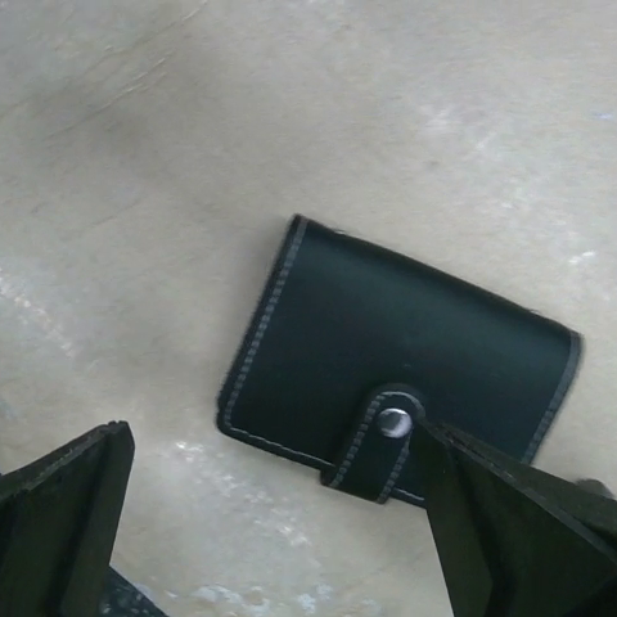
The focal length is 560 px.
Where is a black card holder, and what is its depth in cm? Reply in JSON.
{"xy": [382, 346], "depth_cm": 17.9}
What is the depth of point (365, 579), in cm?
20.9
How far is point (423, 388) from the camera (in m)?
0.180
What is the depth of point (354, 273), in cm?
17.7
